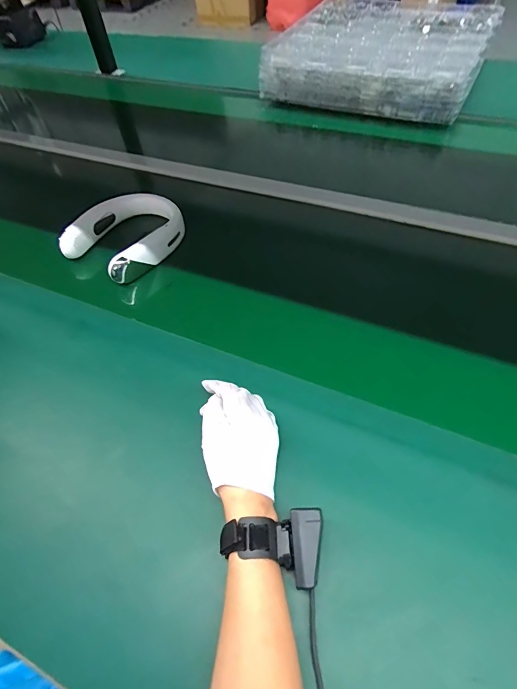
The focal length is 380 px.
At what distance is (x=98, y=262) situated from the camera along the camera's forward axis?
2.413 ft

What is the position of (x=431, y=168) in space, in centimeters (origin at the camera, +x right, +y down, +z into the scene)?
(45.8, -46.4, 103.1)

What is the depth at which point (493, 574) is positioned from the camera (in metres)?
0.366

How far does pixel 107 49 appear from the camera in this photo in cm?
113.4

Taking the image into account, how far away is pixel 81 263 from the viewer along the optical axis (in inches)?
28.72

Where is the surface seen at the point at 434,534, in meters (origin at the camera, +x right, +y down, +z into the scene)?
(0.184, 0.201, 0.395)

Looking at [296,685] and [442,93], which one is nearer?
[296,685]

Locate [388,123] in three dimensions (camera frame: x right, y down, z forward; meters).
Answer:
(0.329, -0.556, 0.984)

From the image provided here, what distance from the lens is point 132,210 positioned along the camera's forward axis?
767 millimetres

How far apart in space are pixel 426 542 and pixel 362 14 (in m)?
1.372

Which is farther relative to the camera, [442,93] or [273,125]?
[273,125]

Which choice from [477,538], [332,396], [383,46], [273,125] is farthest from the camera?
[273,125]

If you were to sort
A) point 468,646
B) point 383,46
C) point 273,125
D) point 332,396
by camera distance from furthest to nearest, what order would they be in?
point 273,125 → point 383,46 → point 332,396 → point 468,646

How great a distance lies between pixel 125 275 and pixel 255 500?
45.2 cm

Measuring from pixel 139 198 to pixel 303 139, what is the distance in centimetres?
57.7

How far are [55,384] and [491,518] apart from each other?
58.8 centimetres

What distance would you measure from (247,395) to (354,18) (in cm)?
122.4

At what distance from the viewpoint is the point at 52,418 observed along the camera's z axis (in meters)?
0.538

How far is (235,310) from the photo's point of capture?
67.3 cm

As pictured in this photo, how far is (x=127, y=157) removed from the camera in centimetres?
98.3

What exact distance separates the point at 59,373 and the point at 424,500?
52.8cm

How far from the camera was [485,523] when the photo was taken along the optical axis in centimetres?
39.0

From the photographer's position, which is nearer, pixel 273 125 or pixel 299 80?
pixel 299 80
